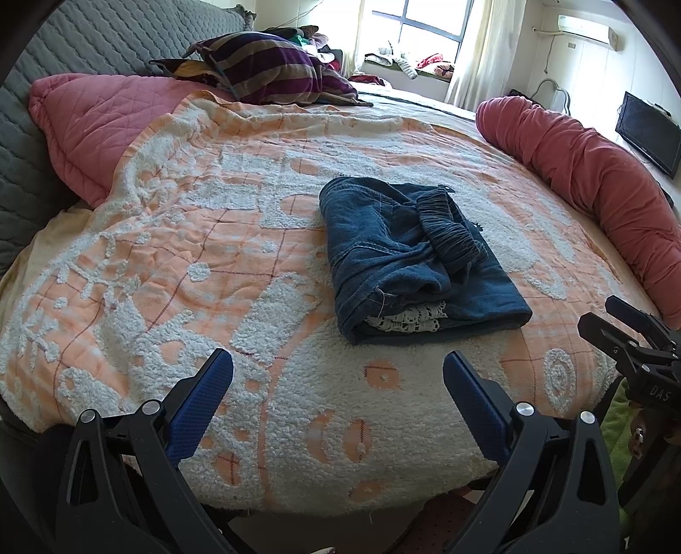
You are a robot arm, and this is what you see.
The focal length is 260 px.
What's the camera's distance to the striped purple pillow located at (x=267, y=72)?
49.8 cm
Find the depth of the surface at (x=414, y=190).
31.9 cm
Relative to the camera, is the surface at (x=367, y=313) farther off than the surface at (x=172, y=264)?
no
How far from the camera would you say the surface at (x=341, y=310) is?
16.6 cm
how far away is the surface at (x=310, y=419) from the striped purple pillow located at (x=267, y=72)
73.5 cm
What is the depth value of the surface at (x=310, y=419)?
14.3 cm
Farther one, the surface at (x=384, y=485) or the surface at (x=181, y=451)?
the surface at (x=384, y=485)
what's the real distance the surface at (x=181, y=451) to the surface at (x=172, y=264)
18.8 cm
